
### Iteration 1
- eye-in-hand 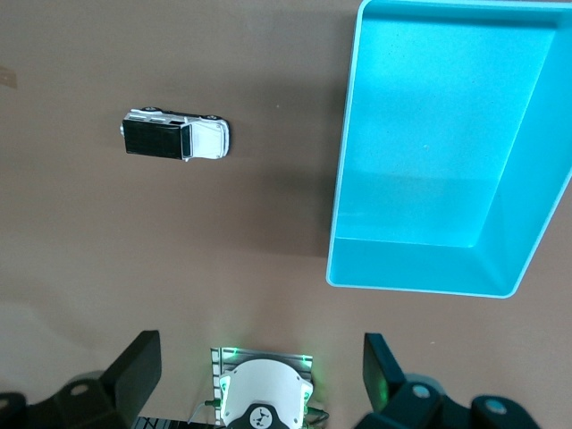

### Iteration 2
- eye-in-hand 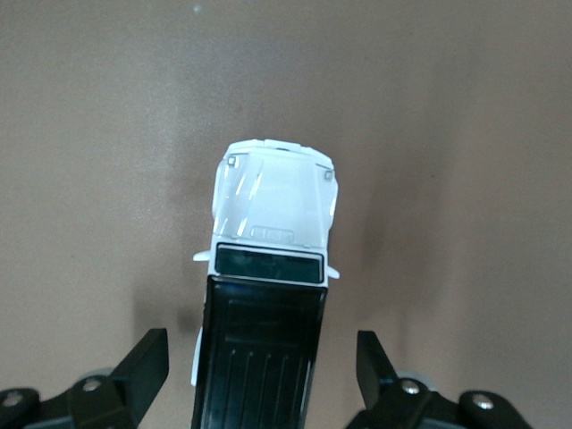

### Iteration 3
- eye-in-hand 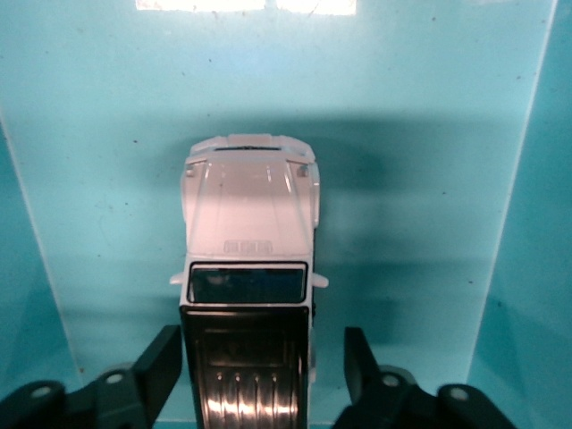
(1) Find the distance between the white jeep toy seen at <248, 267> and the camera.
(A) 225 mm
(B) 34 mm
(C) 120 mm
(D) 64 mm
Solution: C
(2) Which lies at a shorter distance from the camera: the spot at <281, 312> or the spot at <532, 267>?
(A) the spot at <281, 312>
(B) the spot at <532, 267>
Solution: A
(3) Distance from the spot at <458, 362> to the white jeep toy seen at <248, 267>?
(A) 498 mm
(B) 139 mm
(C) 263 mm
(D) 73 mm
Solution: B
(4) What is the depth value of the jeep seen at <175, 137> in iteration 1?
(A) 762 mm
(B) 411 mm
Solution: B
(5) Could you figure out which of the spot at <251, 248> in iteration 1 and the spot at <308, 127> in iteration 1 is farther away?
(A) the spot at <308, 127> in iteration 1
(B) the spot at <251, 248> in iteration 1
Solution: B
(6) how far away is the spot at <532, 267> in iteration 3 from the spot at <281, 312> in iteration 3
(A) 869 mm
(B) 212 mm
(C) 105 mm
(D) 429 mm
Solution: C
